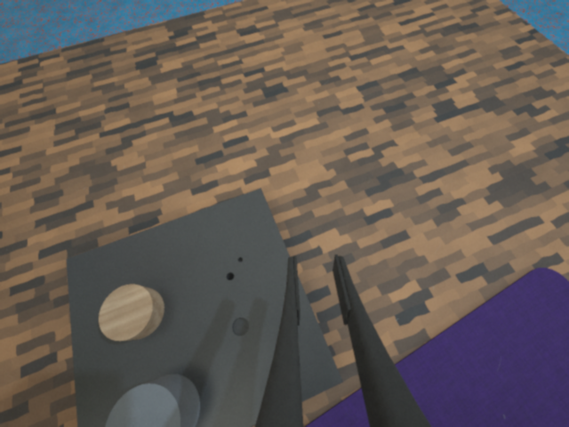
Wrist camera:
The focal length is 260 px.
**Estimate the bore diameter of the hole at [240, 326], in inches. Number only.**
0.5

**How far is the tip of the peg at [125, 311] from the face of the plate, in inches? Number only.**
0.7

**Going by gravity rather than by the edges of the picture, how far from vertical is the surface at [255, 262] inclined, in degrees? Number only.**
90

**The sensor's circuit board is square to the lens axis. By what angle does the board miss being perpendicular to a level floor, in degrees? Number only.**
67

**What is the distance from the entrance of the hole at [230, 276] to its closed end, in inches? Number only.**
0.4

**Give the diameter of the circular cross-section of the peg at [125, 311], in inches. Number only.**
1.5

